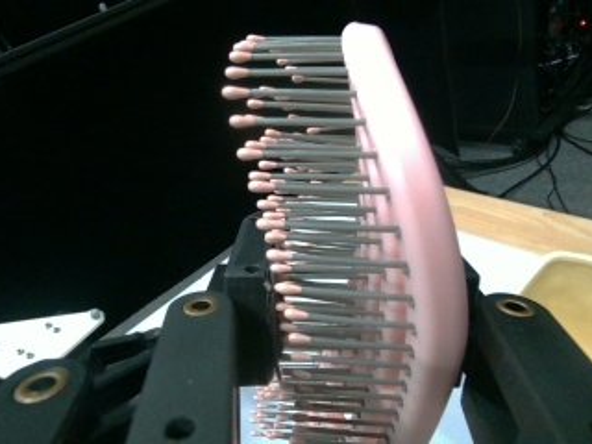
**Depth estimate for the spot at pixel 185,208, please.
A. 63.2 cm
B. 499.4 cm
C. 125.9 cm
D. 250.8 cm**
C

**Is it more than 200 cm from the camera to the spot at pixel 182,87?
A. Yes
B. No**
B

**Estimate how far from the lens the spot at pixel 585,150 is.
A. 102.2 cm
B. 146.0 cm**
B

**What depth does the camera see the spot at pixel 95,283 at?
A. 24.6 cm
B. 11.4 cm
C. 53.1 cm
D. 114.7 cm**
D

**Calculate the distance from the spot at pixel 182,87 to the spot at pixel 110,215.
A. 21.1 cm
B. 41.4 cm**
B

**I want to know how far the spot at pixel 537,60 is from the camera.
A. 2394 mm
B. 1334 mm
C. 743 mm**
B

